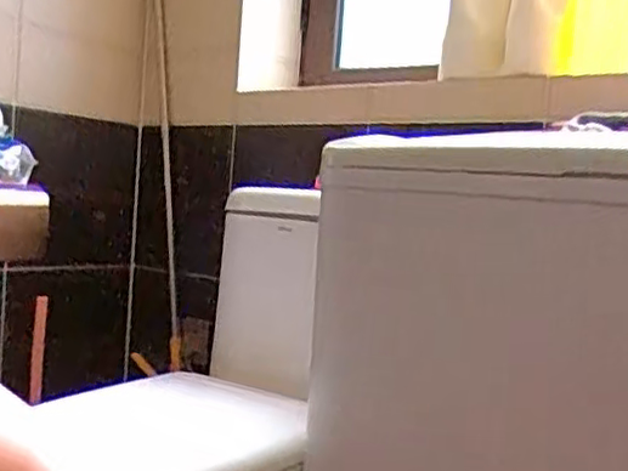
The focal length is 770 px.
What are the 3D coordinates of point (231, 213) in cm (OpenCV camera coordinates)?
(-14.3, -3.9, 133.4)

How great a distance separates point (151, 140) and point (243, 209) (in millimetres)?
560

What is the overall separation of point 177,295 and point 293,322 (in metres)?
0.343

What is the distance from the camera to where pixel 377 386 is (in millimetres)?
1399

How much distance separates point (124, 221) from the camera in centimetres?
181.9

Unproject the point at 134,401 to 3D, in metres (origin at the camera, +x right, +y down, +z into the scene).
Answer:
(-0.268, 0.247, 1.146)

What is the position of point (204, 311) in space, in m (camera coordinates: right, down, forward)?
(-0.224, 0.156, 1.580)

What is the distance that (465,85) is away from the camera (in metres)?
1.327

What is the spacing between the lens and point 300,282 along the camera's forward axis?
4.337 feet

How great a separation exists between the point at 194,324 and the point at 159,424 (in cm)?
49.5

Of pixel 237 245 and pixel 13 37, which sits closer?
pixel 237 245

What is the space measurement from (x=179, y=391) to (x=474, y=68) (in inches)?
28.55

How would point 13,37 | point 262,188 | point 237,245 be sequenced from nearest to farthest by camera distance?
1. point 262,188
2. point 237,245
3. point 13,37

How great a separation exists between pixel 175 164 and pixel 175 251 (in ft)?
0.627

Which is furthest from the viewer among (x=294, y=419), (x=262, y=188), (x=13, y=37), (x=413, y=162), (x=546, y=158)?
(x=13, y=37)

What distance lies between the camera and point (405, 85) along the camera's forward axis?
1.402 metres

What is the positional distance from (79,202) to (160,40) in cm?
50.9

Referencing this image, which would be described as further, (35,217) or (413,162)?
(35,217)

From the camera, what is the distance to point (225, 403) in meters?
1.120

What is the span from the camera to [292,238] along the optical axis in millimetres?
1248

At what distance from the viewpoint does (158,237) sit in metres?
1.729

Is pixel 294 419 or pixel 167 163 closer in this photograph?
pixel 294 419

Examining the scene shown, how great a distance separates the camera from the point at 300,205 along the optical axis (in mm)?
1169
